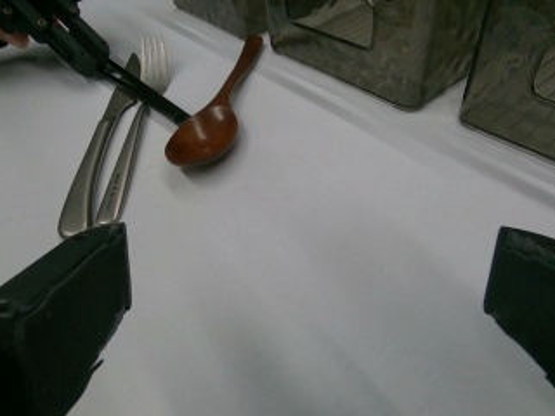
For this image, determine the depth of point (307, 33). 0.274 m
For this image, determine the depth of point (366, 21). 0.330 m
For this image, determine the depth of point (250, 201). 0.205 m
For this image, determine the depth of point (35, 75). 0.357 m
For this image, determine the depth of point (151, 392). 0.144 m
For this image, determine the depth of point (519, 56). 0.185 m
